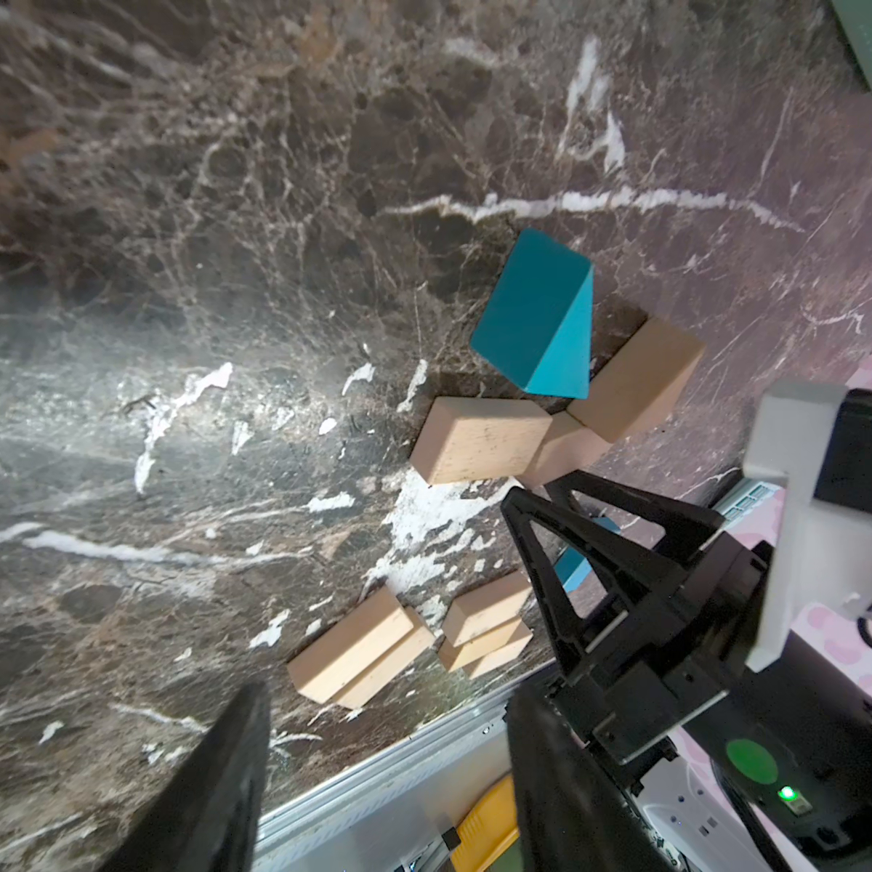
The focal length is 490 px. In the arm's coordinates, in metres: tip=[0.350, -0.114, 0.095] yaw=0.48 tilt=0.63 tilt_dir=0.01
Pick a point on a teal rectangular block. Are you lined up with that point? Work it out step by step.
Teal rectangular block: at (533, 325)
Where the gripper would land, going straight down: (241, 452)
Gap right in the image: about 0.091 m
Gap up in the image: about 0.024 m
Image right, in the arm's axes = (cos(yaw), sin(yaw)) = (cos(0.48), sin(0.48)) = (0.887, 0.462)
Image up, in the arm's axes = (-sin(yaw), cos(yaw)) = (-0.462, 0.887)
Move = gap right * image right + gap up * image up = 0.091 * (0.887, 0.462) + 0.024 * (-0.462, 0.887) = (0.070, 0.063) m
Goal = tip + move = (0.350, -0.114) + (0.070, 0.063) = (0.420, -0.051) m
Length of the move = sqrt(0.070^2 + 0.063^2) = 0.094 m
Lined up (within 0.02 m)? 0.094 >= 0.02, so no
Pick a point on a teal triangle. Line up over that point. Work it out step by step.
Teal triangle: at (562, 368)
Where the gripper would land, going straight down: (241, 452)
Gap right in the image: about 0.099 m
Gap up in the image: about 0.010 m
Image right, in the arm's axes = (cos(yaw), sin(yaw)) = (cos(0.48), sin(0.48)) = (0.887, 0.462)
Image up, in the arm's axes = (-sin(yaw), cos(yaw)) = (-0.462, 0.887)
Move = gap right * image right + gap up * image up = 0.099 * (0.887, 0.462) + 0.010 * (-0.462, 0.887) = (0.083, 0.055) m
Goal = tip + move = (0.350, -0.114) + (0.083, 0.055) = (0.433, -0.059) m
Length of the move = sqrt(0.083^2 + 0.055^2) = 0.100 m
Already lined up (within 0.02 m)? 0.100 >= 0.02, so no
